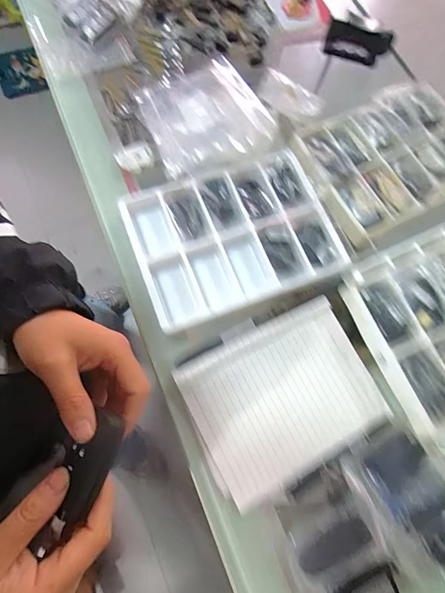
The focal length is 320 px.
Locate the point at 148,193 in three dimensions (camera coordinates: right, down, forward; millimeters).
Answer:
(-91, -126, 389)

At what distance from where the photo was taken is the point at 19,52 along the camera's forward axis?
149.9 cm

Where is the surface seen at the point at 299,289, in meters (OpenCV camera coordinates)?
(0.090, -0.009, 0.371)

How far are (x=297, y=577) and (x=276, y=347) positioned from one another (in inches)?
8.46

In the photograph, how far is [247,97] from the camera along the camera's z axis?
414mm

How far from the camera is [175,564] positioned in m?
0.996

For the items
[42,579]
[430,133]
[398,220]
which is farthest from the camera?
[430,133]

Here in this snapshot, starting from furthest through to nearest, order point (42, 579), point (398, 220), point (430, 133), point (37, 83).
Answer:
point (37, 83) > point (430, 133) > point (398, 220) > point (42, 579)

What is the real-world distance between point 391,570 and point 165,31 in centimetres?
73.7

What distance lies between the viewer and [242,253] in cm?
38.4

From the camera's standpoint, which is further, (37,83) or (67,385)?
(37,83)

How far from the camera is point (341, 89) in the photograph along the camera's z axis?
1.805 ft

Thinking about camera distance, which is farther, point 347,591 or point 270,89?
point 270,89

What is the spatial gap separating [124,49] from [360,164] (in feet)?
1.253

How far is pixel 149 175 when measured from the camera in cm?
40.9

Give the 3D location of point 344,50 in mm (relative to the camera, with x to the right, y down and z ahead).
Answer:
(192, -388, 500)

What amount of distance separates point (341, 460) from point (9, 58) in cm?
209.4

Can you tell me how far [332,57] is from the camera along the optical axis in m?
0.513

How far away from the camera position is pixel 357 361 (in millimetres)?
363

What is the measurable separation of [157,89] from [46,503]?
1.588 ft

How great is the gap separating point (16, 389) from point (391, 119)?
1.773 feet

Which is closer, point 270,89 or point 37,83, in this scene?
point 270,89

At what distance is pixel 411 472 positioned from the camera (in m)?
0.320
